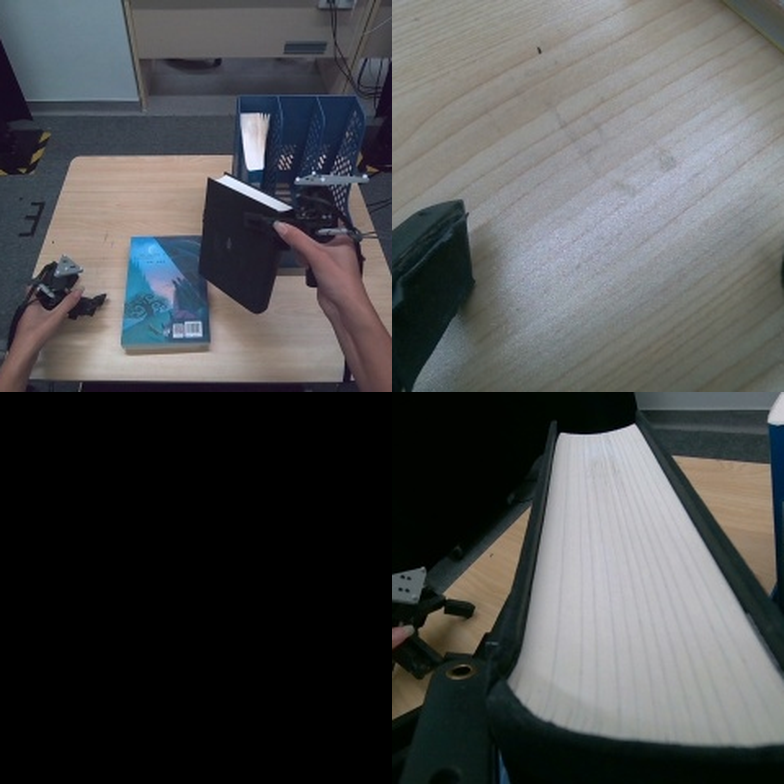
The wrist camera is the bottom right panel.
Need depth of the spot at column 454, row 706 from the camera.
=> Depth: 6.5 cm.
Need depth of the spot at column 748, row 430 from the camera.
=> Depth: 153.2 cm.
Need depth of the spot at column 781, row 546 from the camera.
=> Depth: 17.9 cm.
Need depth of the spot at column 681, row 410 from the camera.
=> Depth: 168.1 cm.
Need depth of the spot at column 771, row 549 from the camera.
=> Depth: 39.7 cm.
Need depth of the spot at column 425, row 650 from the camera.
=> Depth: 41.1 cm.
